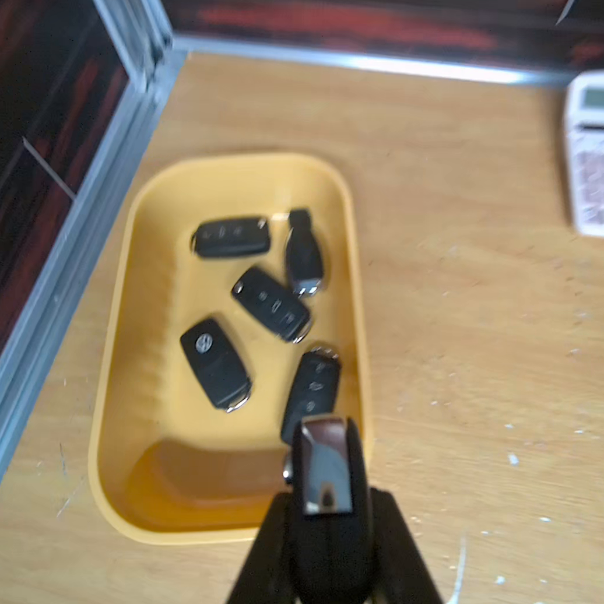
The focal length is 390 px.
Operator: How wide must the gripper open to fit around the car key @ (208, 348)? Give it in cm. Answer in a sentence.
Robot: The true width of the car key @ (208, 348) is 3.4 centimeters.
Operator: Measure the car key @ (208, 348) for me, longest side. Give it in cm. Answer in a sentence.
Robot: Judging from the image, the car key @ (208, 348) is about 6.7 centimeters long.
